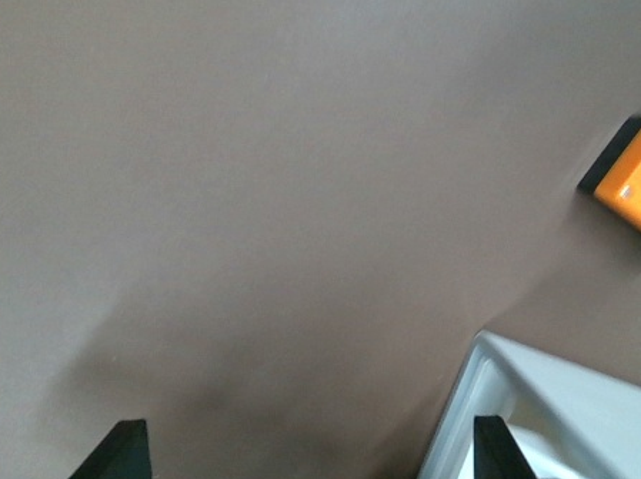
distance camera pixel 494,275
Use cm.
44.2cm.
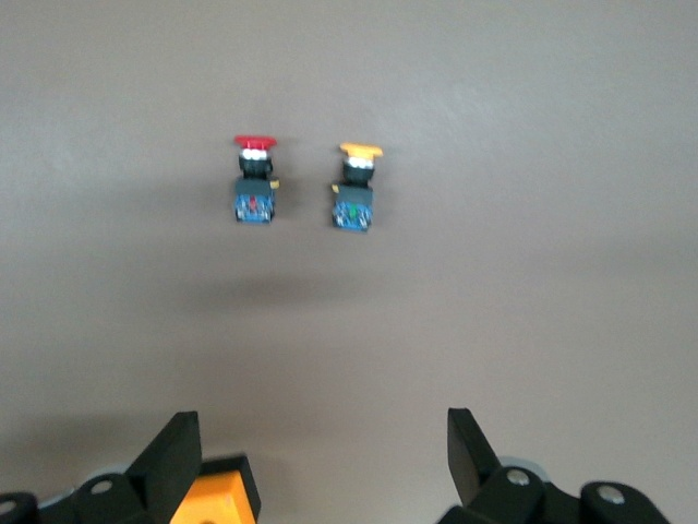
distance camera pixel 332,457
Use cm.
48.6cm.
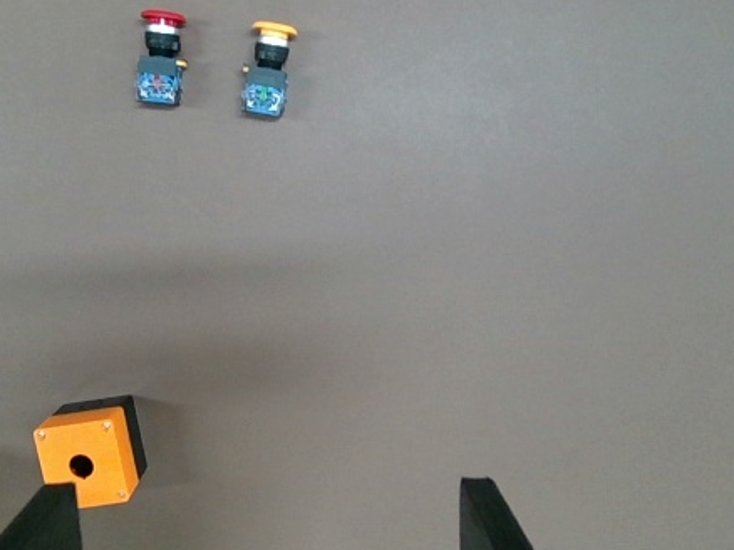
distance camera pixel 572,351
Use cm.
62.7cm.
